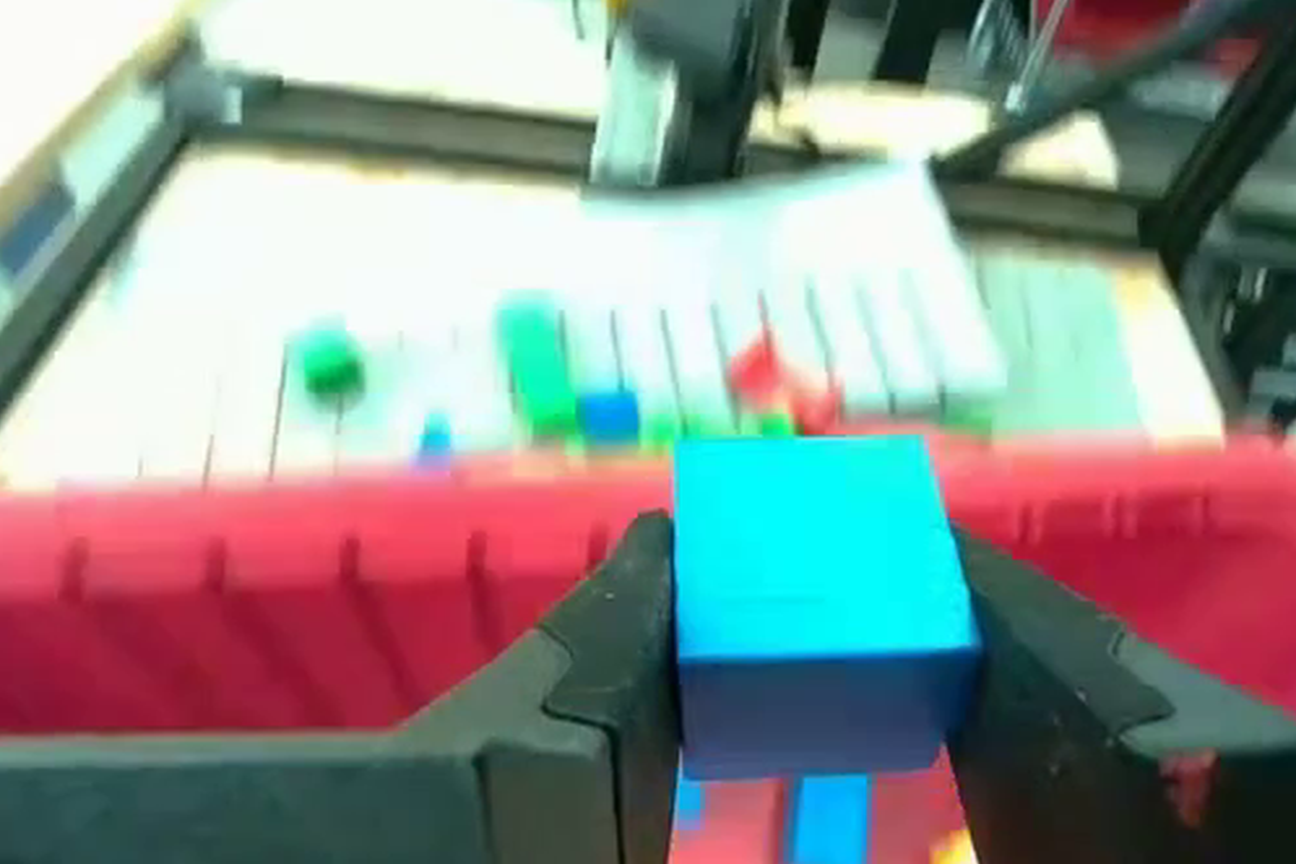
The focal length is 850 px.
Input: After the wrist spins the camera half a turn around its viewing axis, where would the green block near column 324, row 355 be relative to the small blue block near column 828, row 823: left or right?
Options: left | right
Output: right
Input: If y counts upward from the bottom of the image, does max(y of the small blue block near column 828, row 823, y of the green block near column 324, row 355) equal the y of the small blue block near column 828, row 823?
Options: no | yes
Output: no
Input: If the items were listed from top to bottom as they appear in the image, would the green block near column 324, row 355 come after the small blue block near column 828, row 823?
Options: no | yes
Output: no
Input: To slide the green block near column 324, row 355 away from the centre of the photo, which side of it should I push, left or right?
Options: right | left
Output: right
